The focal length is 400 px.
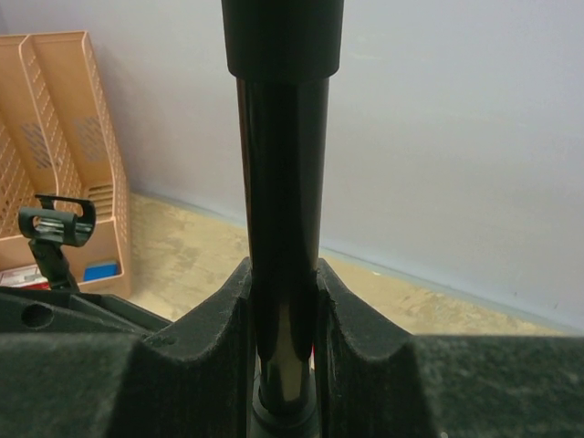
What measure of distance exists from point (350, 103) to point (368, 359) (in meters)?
0.492

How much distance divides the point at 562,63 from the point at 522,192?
144 millimetres

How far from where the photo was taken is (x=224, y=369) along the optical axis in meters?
0.071

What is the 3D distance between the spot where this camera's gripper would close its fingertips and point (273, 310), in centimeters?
3.9

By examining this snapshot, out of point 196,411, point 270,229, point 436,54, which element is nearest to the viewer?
point 196,411

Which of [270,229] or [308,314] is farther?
[308,314]

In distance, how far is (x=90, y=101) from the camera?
651mm

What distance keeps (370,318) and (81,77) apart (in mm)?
690

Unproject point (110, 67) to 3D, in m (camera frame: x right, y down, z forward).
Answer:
(-0.303, -0.252, 0.659)

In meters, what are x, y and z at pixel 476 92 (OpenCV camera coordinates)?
(0.203, -0.139, 0.437)

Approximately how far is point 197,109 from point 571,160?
502mm

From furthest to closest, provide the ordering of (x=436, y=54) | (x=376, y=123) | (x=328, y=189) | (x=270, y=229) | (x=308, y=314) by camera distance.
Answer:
(x=328, y=189), (x=376, y=123), (x=436, y=54), (x=308, y=314), (x=270, y=229)

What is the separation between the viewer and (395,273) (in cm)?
58.1

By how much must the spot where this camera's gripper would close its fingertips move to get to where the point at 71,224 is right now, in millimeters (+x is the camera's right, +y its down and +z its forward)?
(-176, -14, 169)

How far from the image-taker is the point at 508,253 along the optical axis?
0.509 meters

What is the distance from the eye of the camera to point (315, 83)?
0.076m

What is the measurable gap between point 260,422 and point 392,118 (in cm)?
42.5

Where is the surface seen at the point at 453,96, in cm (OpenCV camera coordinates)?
(18.3, -13.9, 44.9)

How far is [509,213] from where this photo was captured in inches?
19.05

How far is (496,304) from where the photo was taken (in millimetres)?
534

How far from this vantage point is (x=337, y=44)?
2.94 inches

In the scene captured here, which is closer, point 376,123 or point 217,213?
point 376,123

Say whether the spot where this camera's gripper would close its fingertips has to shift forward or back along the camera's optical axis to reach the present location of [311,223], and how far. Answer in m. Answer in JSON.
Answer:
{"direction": "back", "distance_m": 0.052}

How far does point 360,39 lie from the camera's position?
465 mm

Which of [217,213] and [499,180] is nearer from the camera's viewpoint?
[499,180]

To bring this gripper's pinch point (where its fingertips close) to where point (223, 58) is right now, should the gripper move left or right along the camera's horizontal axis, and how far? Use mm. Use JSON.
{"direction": "left", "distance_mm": 94}

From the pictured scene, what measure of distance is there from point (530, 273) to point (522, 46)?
0.278 meters
